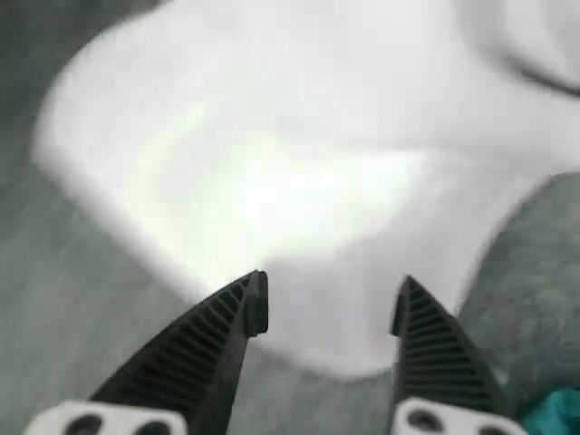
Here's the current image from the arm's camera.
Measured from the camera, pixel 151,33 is 13.2cm away.
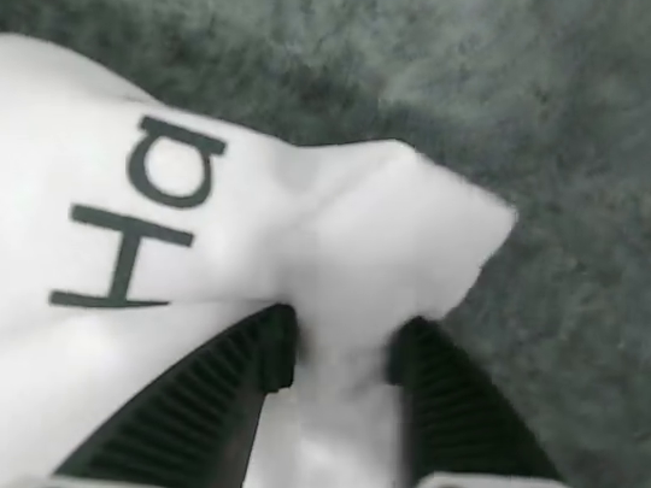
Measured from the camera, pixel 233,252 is 11.9cm away.
